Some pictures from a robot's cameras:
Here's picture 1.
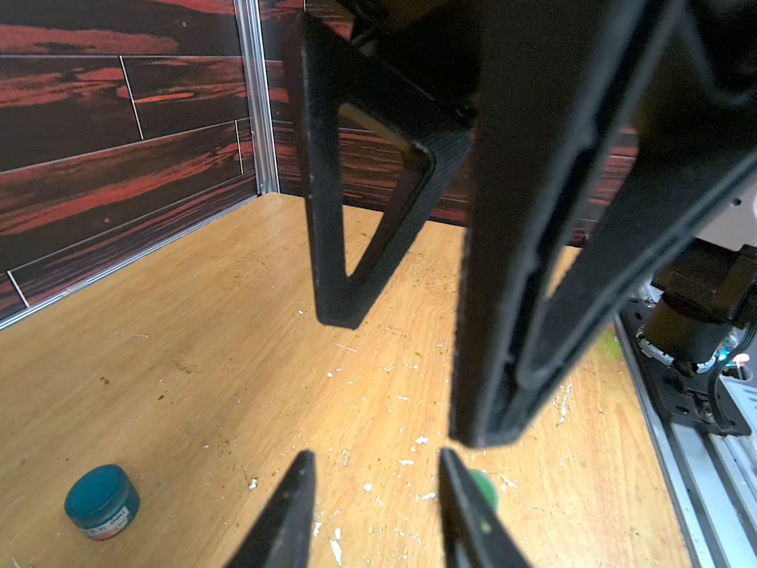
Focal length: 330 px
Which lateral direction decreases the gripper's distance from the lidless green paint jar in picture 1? Left.
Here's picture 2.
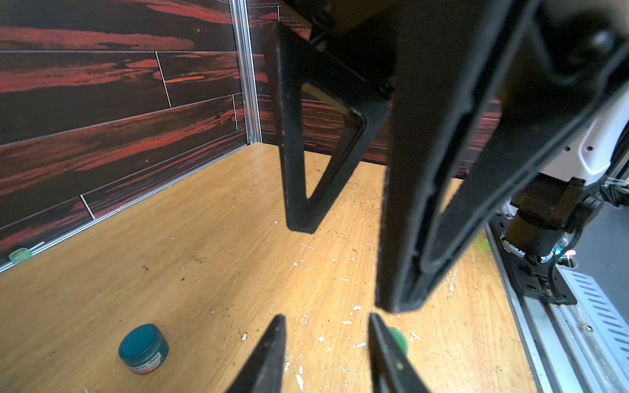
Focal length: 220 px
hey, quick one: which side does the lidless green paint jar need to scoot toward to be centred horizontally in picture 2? Right.
